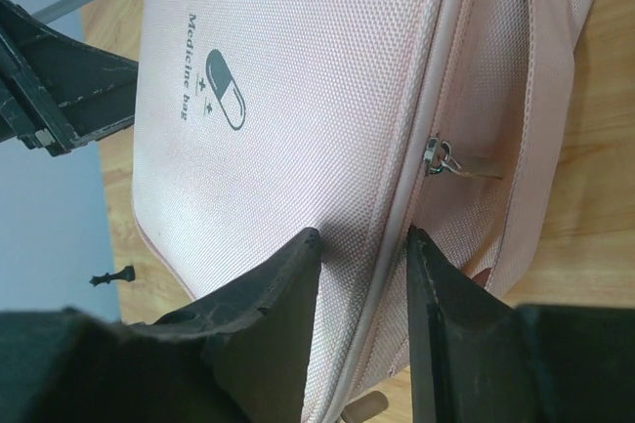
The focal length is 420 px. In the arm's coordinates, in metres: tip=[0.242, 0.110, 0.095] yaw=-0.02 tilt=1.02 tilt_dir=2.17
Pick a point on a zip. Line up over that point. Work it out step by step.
Zip: at (477, 168)
Spot straight below the gripper: (357, 236)
Error right in the picture ≈ 0.035 m
Error up in the picture ≈ 0.025 m
Picture right, in the arm's axes = (cos(yaw), sin(yaw)) = (cos(-0.02), sin(-0.02)) = (1.000, -0.020)
Picture up, in the arm's axes = (-sin(yaw), cos(yaw)) = (0.020, 1.000)
Move = error right × picture right + error up × picture up = 0.035 × (1.000, -0.020) + 0.025 × (0.020, 1.000) = (0.036, 0.024) m
Target = tip + move = (0.242, 0.110) + (0.036, 0.024) = (0.278, 0.134) m
Length of the move = √(0.036² + 0.024²) = 0.043 m
Lined up already (within 0.02 m)? 0.043 ≥ 0.02, so no
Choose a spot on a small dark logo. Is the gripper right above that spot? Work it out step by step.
Small dark logo: at (218, 73)
Spot straight below the gripper: (357, 236)
Error right in the picture ≈ -0.075 m
Error up in the picture ≈ 0.064 m
Picture right, in the arm's axes = (cos(yaw), sin(yaw)) = (cos(-0.02), sin(-0.02)) = (1.000, -0.020)
Picture up, in the arm's axes = (-sin(yaw), cos(yaw)) = (0.020, 1.000)
Move = error right × picture right + error up × picture up = -0.075 × (1.000, -0.020) + 0.064 × (0.020, 1.000) = (-0.074, 0.066) m
Target = tip + move = (0.242, 0.110) + (-0.074, 0.066) = (0.168, 0.176) m
Length of the move = √((-0.074)² + 0.066²) = 0.099 m
Lined up (within 0.02 m)? 0.099 ≥ 0.02, so no
